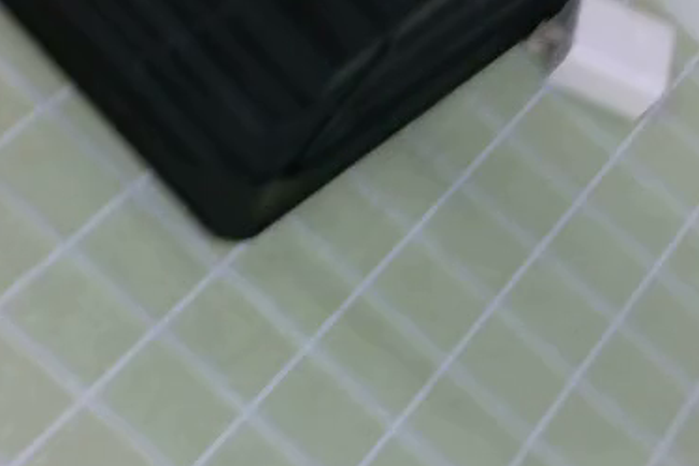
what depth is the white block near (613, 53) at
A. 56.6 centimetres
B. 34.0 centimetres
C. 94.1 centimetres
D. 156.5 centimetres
A. 56.6 centimetres
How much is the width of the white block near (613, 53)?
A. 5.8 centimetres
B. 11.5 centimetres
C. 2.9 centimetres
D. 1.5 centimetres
A. 5.8 centimetres
